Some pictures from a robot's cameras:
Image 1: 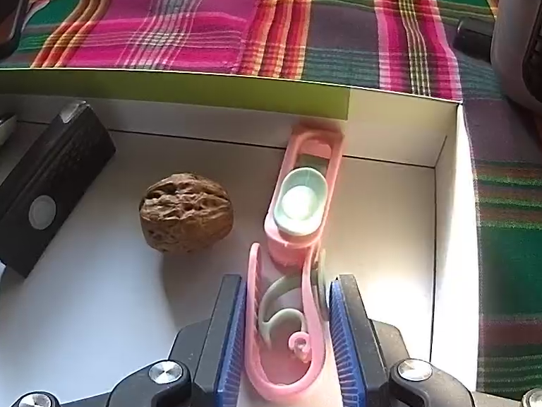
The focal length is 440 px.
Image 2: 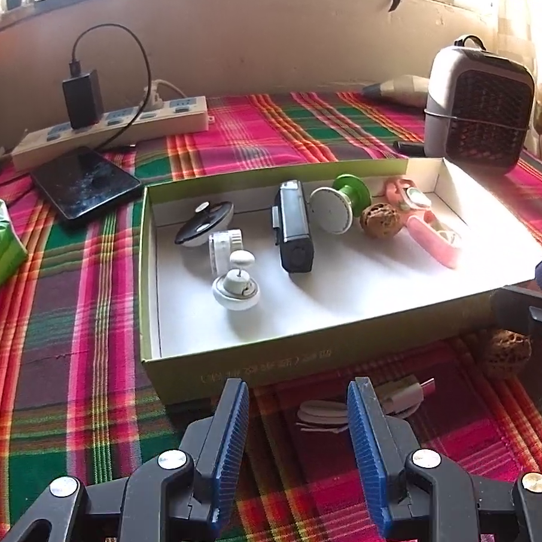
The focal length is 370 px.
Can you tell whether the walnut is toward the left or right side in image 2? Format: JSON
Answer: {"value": "right"}
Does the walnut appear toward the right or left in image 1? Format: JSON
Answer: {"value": "left"}
